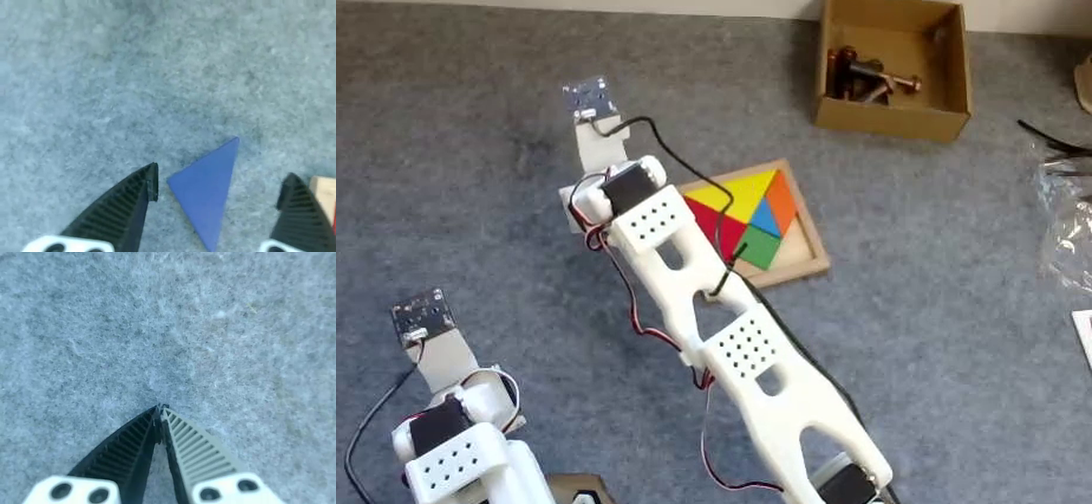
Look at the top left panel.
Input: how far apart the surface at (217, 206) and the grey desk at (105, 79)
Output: 104 millimetres
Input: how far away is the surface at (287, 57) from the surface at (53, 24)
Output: 152 millimetres
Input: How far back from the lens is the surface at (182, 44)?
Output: 149 millimetres
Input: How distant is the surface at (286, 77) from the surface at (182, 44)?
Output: 65 millimetres
